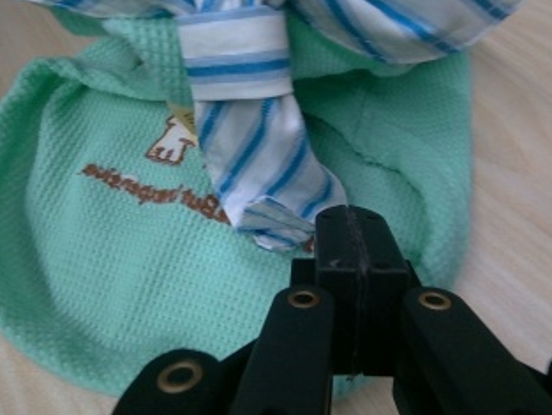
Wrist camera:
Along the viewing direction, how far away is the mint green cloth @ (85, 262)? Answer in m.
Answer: around 0.138 m
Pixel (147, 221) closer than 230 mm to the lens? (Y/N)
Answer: Y
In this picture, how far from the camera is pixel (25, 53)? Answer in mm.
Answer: around 187 mm
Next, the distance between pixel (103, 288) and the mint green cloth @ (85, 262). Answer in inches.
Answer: around 0.5 in
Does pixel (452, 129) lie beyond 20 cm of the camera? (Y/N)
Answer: N
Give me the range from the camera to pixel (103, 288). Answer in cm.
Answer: around 13.4 cm
